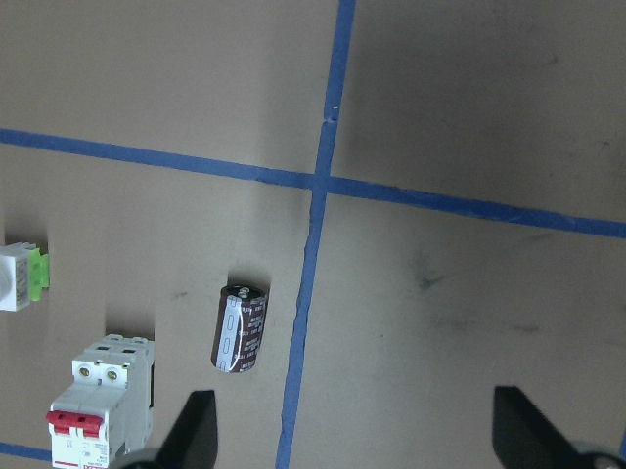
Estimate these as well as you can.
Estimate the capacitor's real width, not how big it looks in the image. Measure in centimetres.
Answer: 2.9 centimetres
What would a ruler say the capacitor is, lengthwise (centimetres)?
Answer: 5.5 centimetres
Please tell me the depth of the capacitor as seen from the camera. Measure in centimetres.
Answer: 28.1 centimetres
